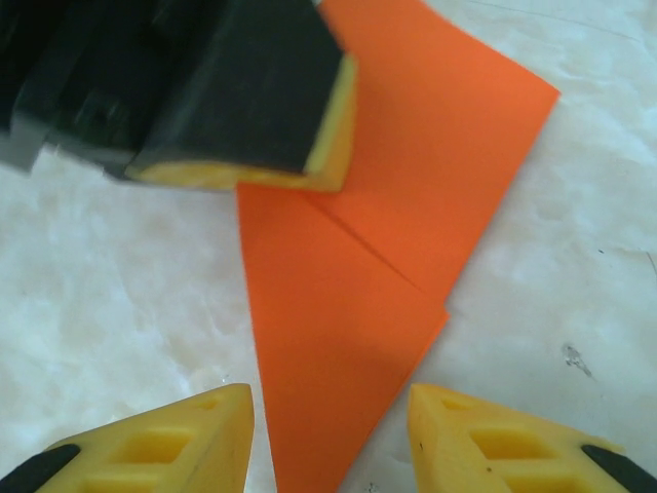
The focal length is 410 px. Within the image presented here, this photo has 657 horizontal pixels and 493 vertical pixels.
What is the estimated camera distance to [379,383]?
0.140 m

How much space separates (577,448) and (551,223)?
0.115 meters

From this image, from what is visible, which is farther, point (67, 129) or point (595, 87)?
point (595, 87)

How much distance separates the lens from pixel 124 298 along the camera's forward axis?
171mm

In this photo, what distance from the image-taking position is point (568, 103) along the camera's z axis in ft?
0.575

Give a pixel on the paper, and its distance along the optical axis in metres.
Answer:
[339, 308], 0.139 metres

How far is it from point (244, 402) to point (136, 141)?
58 millimetres

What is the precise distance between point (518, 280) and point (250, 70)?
121mm

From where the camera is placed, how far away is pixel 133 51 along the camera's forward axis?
77 millimetres

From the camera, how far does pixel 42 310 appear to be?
174 mm

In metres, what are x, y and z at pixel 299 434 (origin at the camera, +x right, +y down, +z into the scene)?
(-0.010, 0.061, 0.133)

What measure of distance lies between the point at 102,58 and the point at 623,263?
0.173 m

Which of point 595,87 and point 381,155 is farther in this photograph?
point 595,87

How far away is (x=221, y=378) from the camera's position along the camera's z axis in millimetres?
153

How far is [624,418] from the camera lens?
0.131 metres

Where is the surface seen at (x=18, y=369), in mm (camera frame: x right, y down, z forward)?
(-129, 49, 166)

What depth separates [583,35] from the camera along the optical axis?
18.7 centimetres

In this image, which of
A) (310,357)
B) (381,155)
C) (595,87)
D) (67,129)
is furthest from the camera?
(595,87)
